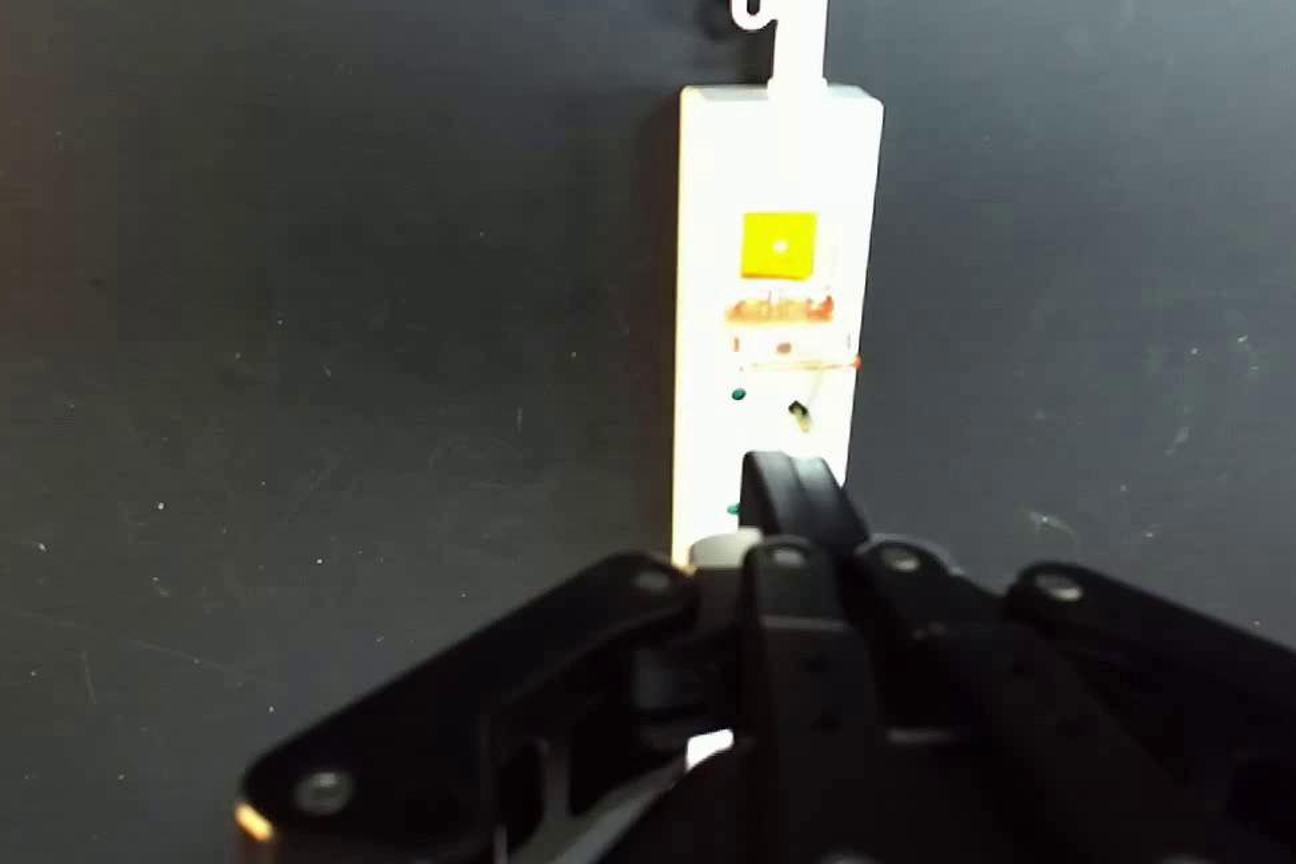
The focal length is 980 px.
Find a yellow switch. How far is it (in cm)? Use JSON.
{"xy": [780, 246], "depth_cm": 28.7}
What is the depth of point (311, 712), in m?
0.382
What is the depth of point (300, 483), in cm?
33.9
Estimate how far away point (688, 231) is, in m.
0.292
